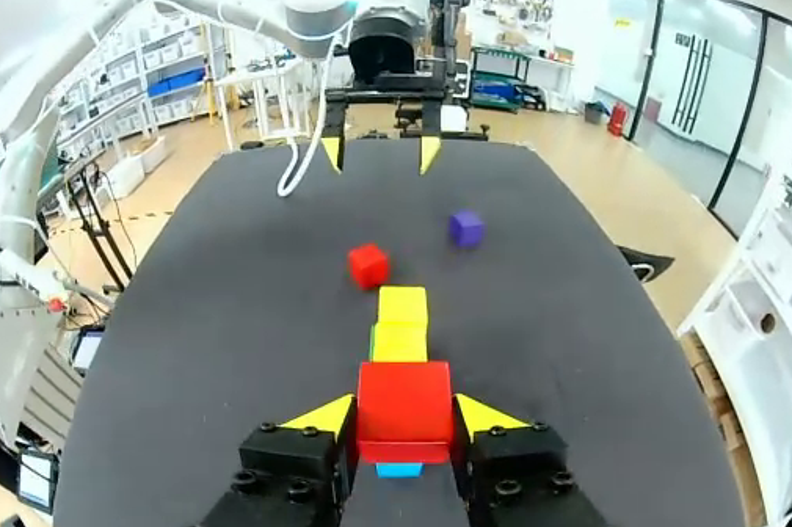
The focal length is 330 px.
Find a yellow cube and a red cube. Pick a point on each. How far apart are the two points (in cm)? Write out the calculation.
Yellow cube: pixel (400, 305), depth: about 21.0 cm
Red cube: pixel (369, 262), depth: about 32.6 cm
Difference across the image: about 4.9 cm
Depth difference = 32.6 - 21.0 = 11.6 cm
Straight-line distance = sqrt(difference across the image^2 + depth difference^2) = sqrt(4.9^2 + 11.6^2) = 12.6 cm
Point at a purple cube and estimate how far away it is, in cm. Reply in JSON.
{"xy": [466, 226], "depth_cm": 37.9}
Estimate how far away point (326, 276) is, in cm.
34.9
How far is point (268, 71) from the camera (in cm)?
173.2
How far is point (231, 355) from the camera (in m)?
0.269
